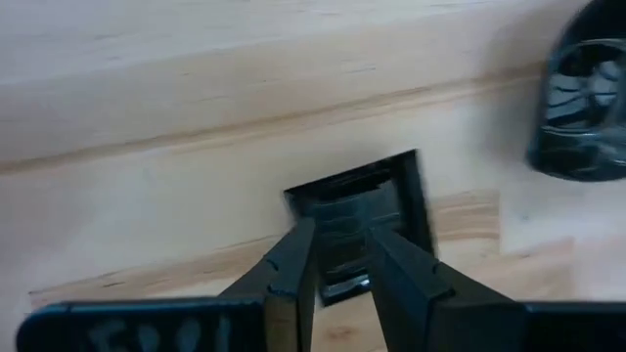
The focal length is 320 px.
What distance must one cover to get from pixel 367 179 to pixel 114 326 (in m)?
0.125

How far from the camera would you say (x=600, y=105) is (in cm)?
14.1

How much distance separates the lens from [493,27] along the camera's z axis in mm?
146

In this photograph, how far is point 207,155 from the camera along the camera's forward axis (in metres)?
0.140

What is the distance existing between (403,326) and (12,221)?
164 mm

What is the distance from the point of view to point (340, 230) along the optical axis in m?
0.153

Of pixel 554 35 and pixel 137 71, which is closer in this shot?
pixel 137 71

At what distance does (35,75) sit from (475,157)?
0.648 ft

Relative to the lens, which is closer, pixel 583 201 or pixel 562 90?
pixel 562 90

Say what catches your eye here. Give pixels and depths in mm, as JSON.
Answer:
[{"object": "square plate", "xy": [364, 217], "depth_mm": 154}]

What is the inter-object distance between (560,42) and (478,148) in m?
0.054

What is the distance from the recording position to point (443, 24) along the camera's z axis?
14.2 centimetres

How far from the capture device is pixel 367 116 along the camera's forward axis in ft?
0.483

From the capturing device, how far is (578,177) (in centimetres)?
14.4

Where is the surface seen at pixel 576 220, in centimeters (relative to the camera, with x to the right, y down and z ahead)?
(15.1, 2.4, 18.2)

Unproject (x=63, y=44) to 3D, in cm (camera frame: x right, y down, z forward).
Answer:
(-9.8, -5.2, 12.1)

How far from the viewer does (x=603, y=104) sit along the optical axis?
0.462 ft

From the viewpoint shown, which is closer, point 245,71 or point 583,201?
point 245,71
